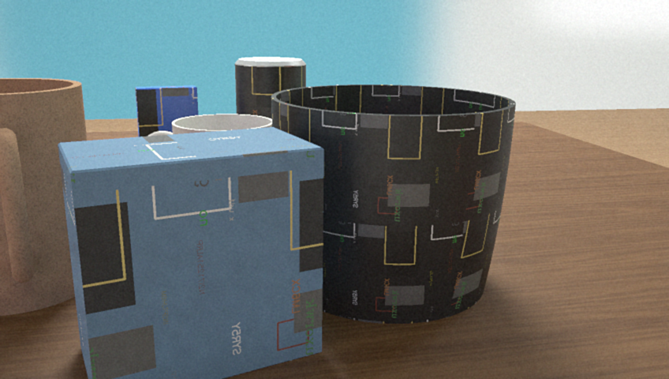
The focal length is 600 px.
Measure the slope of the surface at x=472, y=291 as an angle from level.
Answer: about 82 deg
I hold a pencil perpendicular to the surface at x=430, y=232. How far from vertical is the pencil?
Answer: about 86 deg
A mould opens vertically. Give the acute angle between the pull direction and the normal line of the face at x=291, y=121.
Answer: about 90 deg
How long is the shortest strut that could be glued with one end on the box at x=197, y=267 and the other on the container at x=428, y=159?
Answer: about 7 millimetres
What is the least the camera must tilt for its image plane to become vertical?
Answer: about 16 deg
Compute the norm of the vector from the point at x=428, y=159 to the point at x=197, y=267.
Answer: about 116 millimetres
